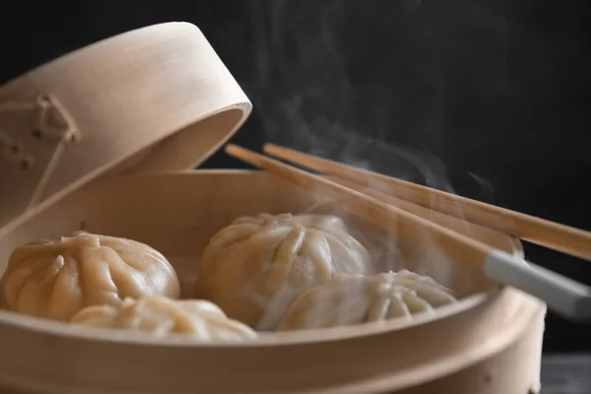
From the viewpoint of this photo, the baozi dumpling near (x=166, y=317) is 362 mm away.
